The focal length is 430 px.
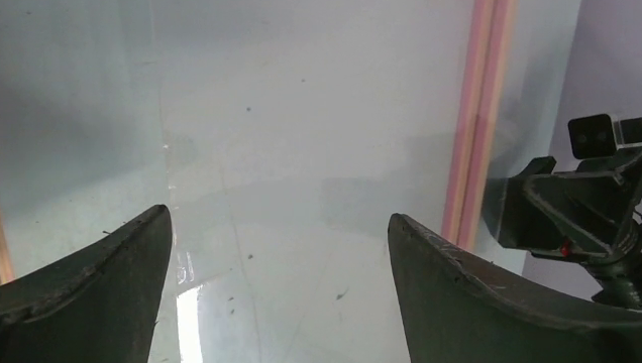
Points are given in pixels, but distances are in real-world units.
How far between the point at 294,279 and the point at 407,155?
0.375ft

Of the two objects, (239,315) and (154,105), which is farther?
(239,315)

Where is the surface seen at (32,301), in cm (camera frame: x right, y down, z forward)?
(-5.0, 2.1, 7.2)

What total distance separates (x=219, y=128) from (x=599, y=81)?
19.77 inches

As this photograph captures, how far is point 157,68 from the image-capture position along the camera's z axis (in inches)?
5.94

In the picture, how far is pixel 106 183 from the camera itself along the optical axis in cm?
14.9

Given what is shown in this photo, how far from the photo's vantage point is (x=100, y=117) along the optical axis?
0.14 metres

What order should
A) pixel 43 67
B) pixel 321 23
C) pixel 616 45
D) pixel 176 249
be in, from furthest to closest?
pixel 616 45
pixel 321 23
pixel 176 249
pixel 43 67

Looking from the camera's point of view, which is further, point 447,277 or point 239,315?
point 239,315

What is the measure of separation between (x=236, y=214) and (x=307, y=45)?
8.5cm

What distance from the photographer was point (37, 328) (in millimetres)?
62

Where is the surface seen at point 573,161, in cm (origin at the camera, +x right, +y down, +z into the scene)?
(29.2, -2.3, 52.4)

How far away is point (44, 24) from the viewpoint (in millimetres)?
121

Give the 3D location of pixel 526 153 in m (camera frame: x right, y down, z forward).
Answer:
(0.211, -0.029, 0.464)

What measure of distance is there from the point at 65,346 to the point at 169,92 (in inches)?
4.20

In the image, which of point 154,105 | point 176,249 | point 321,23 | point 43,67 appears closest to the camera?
point 43,67

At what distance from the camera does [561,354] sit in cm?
5.9

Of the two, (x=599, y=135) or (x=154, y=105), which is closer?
(x=154, y=105)

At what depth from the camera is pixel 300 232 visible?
235 mm

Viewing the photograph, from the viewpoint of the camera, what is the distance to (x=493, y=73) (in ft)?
1.12

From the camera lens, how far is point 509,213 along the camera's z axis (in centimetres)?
39.4

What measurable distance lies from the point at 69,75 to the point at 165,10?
40 millimetres

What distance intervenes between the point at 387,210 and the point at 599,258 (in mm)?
186
